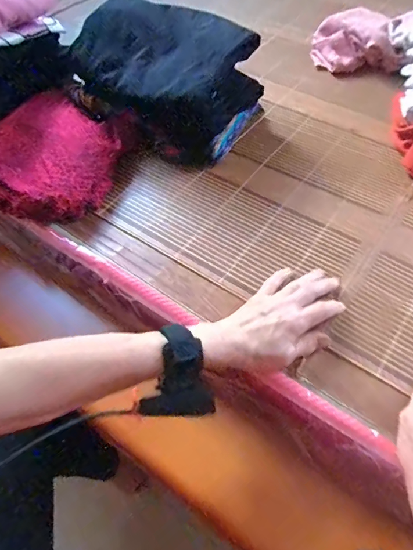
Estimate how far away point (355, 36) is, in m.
0.687
